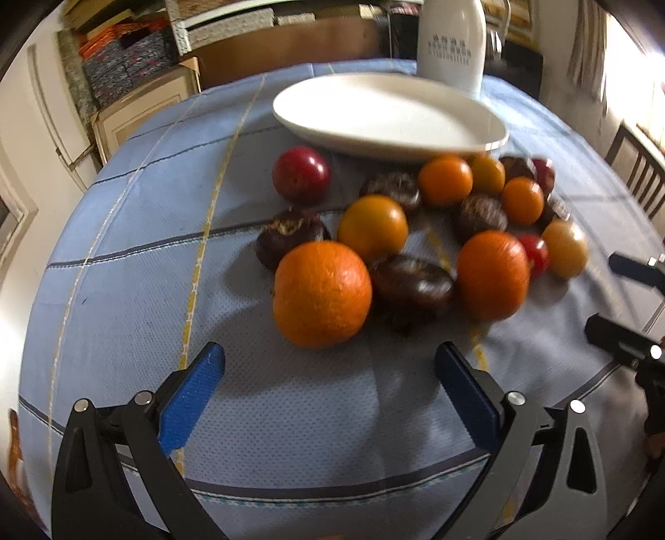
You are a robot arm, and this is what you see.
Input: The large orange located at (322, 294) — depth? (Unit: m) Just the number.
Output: 0.093
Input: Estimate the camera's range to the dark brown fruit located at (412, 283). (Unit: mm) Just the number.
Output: 105
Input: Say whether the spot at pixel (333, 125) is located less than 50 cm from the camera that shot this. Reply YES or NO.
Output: YES.
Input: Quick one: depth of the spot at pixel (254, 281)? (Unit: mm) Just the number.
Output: 148
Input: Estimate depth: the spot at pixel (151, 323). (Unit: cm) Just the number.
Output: 13.5
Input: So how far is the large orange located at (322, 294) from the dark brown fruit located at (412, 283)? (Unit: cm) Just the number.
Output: 4.0
